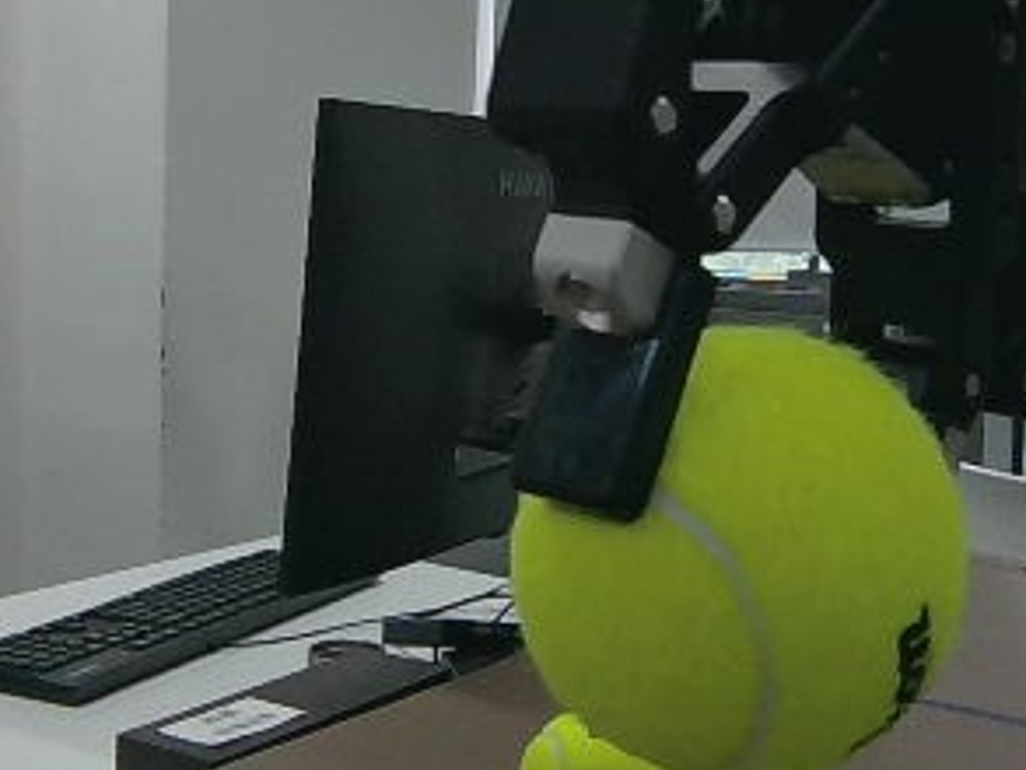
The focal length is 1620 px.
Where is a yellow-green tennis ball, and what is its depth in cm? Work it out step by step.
Location: (740, 635)
Opposite edges: (587, 723), (919, 416)
Apparent size = sqrt((919 - 587)^2 + (723 - 416)^2) = 452 px
Actual size: about 7.1 cm
Distance = focal length * actual size / apparent size = 1620 * 7.1 / 452 = 25.4 cm
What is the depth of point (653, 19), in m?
0.222
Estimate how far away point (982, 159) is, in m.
0.283
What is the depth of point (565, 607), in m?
0.242
